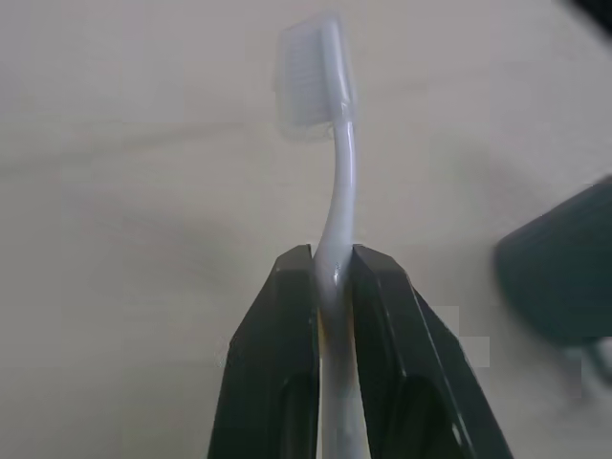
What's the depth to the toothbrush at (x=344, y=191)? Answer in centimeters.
Roughly 10.2 centimetres.
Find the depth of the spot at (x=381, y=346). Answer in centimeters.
Roughly 6.3 centimetres.
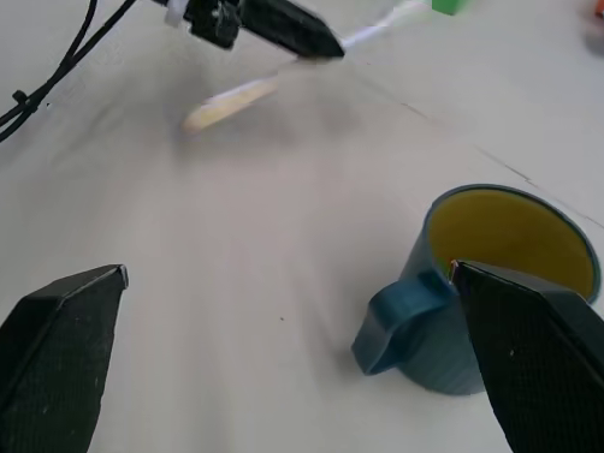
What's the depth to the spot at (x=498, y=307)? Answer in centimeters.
Roughly 8.8 centimetres.
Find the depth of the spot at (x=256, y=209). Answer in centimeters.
Roughly 34.0 centimetres.
